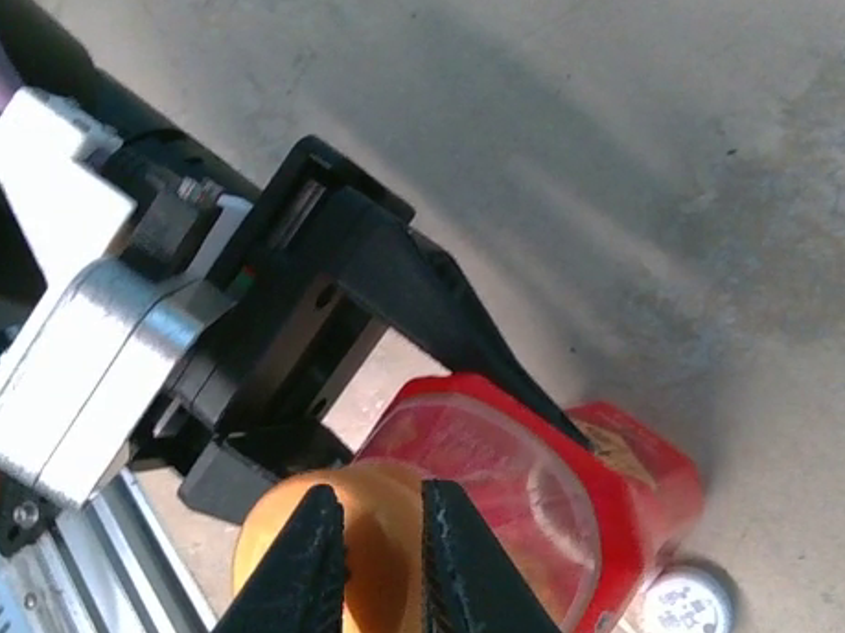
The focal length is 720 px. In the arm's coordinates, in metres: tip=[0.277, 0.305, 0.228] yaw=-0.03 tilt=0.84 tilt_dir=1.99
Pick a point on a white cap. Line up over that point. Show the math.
White cap: pixel (687, 600)
Going straight down, the gripper lands at: (390, 520)
Gap right in the image: about 0.018 m
Gap up in the image: about -0.042 m
Image right, in the arm's axes = (cos(yaw), sin(yaw)) = (cos(-0.03), sin(-0.03)) = (1.000, -0.030)
Image up, in the arm's axes = (-sin(yaw), cos(yaw)) = (0.030, 1.000)
Move = gap right * image right + gap up * image up = 0.018 * (1.000, -0.030) + (-0.042) * (0.030, 1.000) = (0.017, -0.043) m
Target = tip + move = (0.277, 0.305) + (0.017, -0.043) = (0.294, 0.262) m
Distance to move = sqrt(0.017^2 + (-0.043)^2) = 0.046 m
Lined up already (within 0.02 m)? 0.046 >= 0.02, so no
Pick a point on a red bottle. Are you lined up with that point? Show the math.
Red bottle: pixel (588, 523)
Going straight down, the gripper lands at: (390, 520)
Gap right in the image: about 0.016 m
Gap up in the image: about -0.004 m
Image right, in the arm's axes = (cos(yaw), sin(yaw)) = (cos(-0.03), sin(-0.03)) = (1.000, -0.030)
Image up, in the arm's axes = (-sin(yaw), cos(yaw)) = (0.030, 1.000)
Move = gap right * image right + gap up * image up = 0.016 * (1.000, -0.030) + (-0.004) * (0.030, 1.000) = (0.016, -0.004) m
Target = tip + move = (0.277, 0.305) + (0.016, -0.004) = (0.293, 0.301) m
Distance to move = sqrt(0.016^2 + (-0.004)^2) = 0.016 m
Lined up (within 0.02 m)? 0.016 < 0.02, so yes
